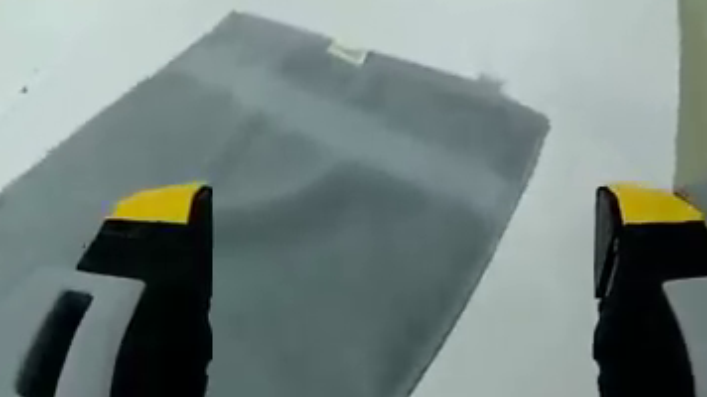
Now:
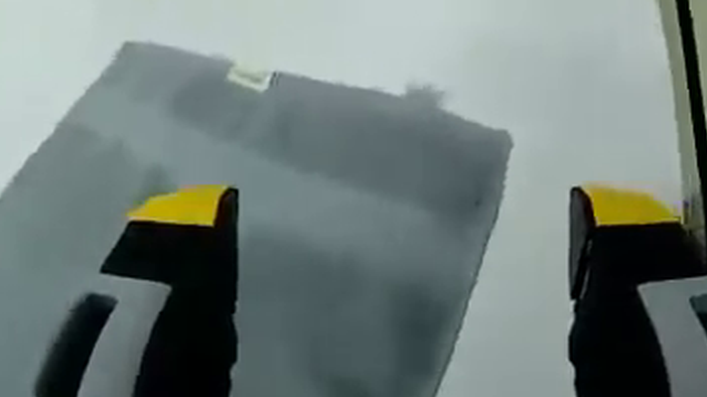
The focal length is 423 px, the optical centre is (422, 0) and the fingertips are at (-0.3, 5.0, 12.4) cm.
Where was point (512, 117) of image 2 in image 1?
[553, 107]
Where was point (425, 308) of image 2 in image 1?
[463, 244]
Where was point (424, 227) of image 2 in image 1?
[473, 178]
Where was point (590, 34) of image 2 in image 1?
[624, 60]
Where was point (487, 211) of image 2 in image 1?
[524, 171]
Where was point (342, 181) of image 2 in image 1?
[417, 138]
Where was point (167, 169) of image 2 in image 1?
[269, 117]
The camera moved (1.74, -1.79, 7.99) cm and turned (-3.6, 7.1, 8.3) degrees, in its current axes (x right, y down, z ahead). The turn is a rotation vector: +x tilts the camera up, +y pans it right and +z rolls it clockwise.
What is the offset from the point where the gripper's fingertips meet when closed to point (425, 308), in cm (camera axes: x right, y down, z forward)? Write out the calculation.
Same point in image 1: (463, 244)
Lens distortion: too large to triangulate
Depth by eye ≈ 15.1 cm
Right of the camera ≈ 0.2 cm
Down from the camera ≈ 13.7 cm
Offset = (right, down, depth) − fingertips = (0.2, 13.7, 15.1) − (-0.3, 5.0, 12.4) = (0.5, 8.7, 2.7) cm
If I closed now, would that point be between the fingertips? no
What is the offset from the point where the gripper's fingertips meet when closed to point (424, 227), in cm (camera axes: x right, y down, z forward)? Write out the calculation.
Same point in image 1: (473, 178)
Lens distortion: too large to triangulate
Depth by eye ≈ 18.6 cm
Right of the camera ≈ 0.1 cm
Down from the camera ≈ 11.1 cm
Offset = (right, down, depth) − fingertips = (0.1, 11.1, 18.6) − (-0.3, 5.0, 12.4) = (0.4, 6.1, 6.2) cm
If I closed now, would that point be between the fingertips? no
